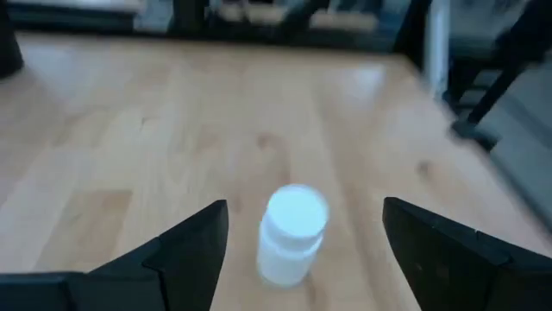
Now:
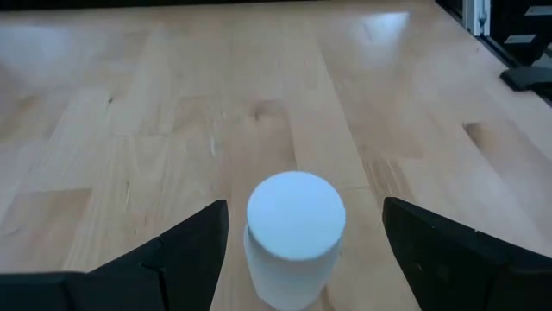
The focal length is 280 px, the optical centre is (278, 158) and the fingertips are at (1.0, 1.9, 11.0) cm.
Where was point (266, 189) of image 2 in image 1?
[279, 200]
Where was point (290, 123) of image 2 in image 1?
[287, 153]
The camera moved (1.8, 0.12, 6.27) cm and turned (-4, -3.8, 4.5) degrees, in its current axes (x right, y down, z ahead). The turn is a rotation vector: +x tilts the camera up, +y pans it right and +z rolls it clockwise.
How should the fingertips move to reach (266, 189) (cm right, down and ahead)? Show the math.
In image 1: (279, 200)
Lens distortion: small
Corrected for the turn = (279, 200) rotated by (4, 3.8, -4.5) degrees = (300, 179)
Shift in x = 300 - 266 = 34 px
Pixels from centre = 300 - 278 = 22 px
Depth = (focal length · move right - pixels from centre · move ahead) / shift = (280 · 1.8 - 22 · 6.27) / 34 = (504 - 137.94) / 34 = 366.06 / 34 = 10.8 cm
Right of the camera = (x - centre x) · depth / focal length = (266 - 278) · 10.8 / 280 = -0.5 cm
Down from the camera = (y - centre y) · depth / focal length = (189 - 158) · 10.8 / 280 = 1.2 cm
Offset = (right, down, depth) - fingertips = (-0.5, 1.2, 10.8) - (1.0, 1.9, 11.0) = (-1.5, -0.7, -0.2) cm
Between the fingers? yes
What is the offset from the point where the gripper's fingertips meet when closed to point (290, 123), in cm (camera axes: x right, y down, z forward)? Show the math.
In image 1: (287, 153)
Lens distortion: small
Corrected for the turn = (287, 153) rotated by (4, 3.8, -4.5) degrees = (305, 132)
Shift in x = 305 - 290 = 15 px
Pixels from centre = 305 - 278 = 27 px
Depth = (focal length · move right - pixels from centre · move ahead) / shift = (280 · 1.8 - 27 · 6.27) / 15 = (504 - 169.29) / 15 = 334.71 / 15 = 22.3 cm
Right of the camera = (x - centre x) · depth / focal length = (290 - 278) · 22.3 / 280 = 1.0 cm
Down from the camera = (y - centre y) · depth / focal length = (123 - 158) · 22.3 / 280 = -2.8 cm
Offset = (right, down, depth) - fingertips = (1.0, -2.8, 22.3) - (1.0, 1.9, 11.0) = (0.0, -4.7, 11.3) cm
Between the fingers? no
